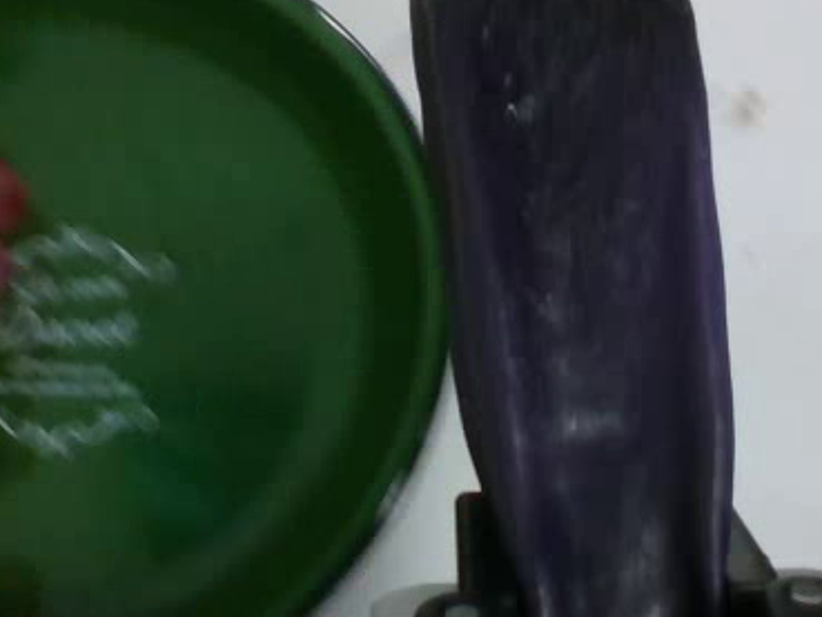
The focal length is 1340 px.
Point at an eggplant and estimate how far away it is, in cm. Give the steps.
Location: (555, 23)
Edges: (453, 344), (725, 311)
Span in pixels = sqrt((725 - 453)^2 + (344 - 311)^2) = 274 px
Physical span: about 3.5 cm
Distance from the camera = focal length * physical span / span in pixels = 1340 * 3.5 / 274 = 17.1 cm
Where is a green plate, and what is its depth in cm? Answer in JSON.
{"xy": [192, 439], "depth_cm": 35.5}
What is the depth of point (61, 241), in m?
0.370
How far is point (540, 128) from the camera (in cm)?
17.0
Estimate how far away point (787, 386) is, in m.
0.355
